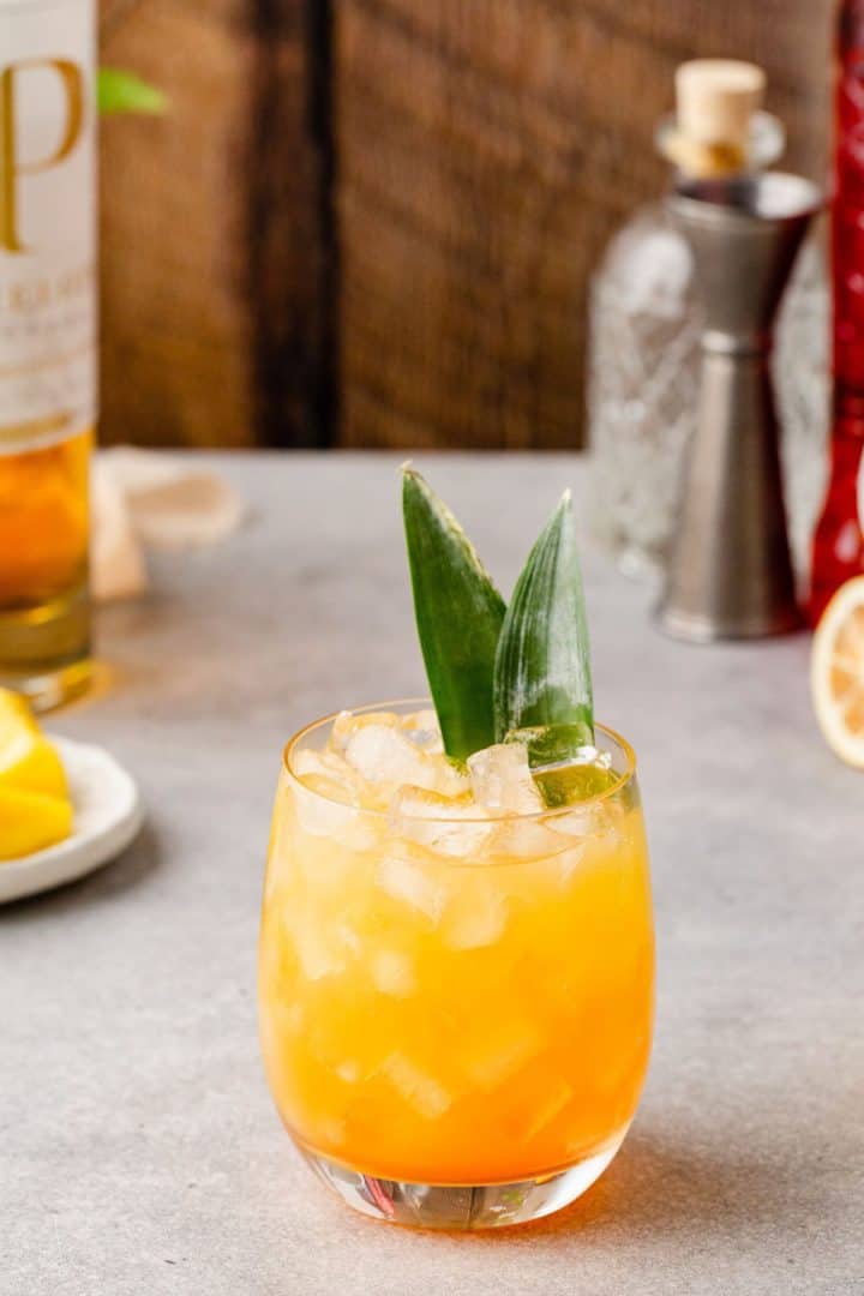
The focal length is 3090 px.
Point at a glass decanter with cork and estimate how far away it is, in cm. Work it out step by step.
Location: (673, 333)
Edge pixels: (663, 565), (724, 60)
Size in the image = sqrt((724 - 663)**2 + (565 - 60)**2) = 509 px
True size ~ 16.9 cm
Depth = focal length * true size / size in the image = 3090 * 16.9 / 509 = 102.6 cm
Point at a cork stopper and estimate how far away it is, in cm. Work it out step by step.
Location: (715, 115)
Edge pixels: (700, 177), (730, 59)
Size in the image = sqrt((730 - 700)**2 + (177 - 59)**2) = 122 px
True size ~ 3.7 cm
Depth = focal length * true size / size in the image = 3090 * 3.7 / 122 = 93.7 cm
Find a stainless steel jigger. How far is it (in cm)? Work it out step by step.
Location: (735, 414)
Edge pixels: (727, 635), (747, 180)
Size in the image = sqrt((747 - 727)**2 + (635 - 180)**2) = 455 px
True size ~ 14.0 cm
Depth = focal length * true size / size in the image = 3090 * 14.0 / 455 = 95.1 cm
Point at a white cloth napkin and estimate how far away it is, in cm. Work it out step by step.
Location: (151, 514)
Edge pixels: (91, 553), (216, 473)
Size in the image = sqrt((216 - 91)**2 + (553 - 473)**2) = 148 px
True size ~ 5.1 cm
Depth = focal length * true size / size in the image = 3090 * 5.1 / 148 = 106.5 cm
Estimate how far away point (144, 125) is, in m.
1.25
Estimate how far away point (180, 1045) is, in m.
0.74
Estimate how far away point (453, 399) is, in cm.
129.3
